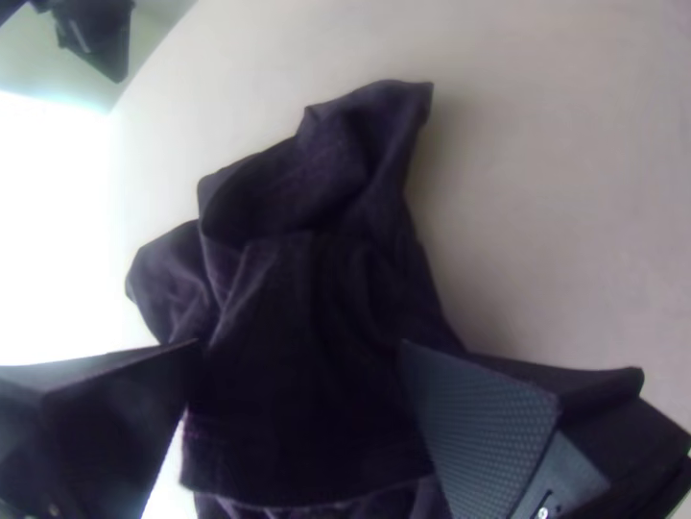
By what amount is the point at x=59, y=61 deeper than the point at x=536, y=273? Report lengths in mm. Reply in plain English.
The gap is 327 mm.
How far is the point at x=172, y=143 away from the point at x=449, y=198? Report lengths in mm. Reply in plain English.
About 262 mm, straight-line.
Estimate the distance that separates the point at x=501, y=383 and the point at x=103, y=47. Report lengths in mm. Reply in plain English.
247 mm
Is the point at x=501, y=383 farther from the camera than the point at x=449, y=198? Yes or no?
No.
